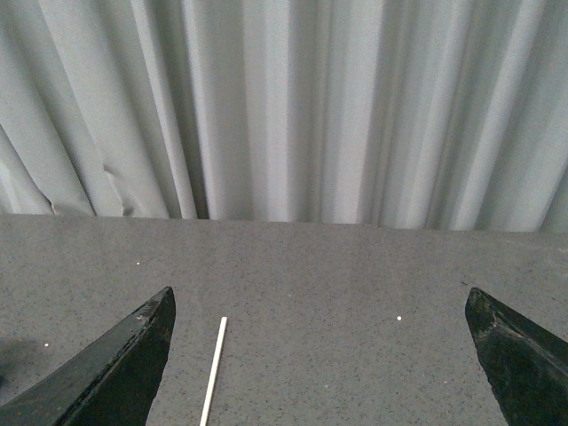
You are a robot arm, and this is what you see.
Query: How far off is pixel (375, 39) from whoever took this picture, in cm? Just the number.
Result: 52.4
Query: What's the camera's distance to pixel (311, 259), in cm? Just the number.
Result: 58.3
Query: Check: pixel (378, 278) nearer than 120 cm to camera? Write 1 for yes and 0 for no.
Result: 1
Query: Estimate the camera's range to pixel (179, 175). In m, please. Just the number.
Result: 0.660
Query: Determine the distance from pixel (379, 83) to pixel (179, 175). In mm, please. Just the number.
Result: 386
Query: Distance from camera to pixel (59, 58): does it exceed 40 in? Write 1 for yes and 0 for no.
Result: 0
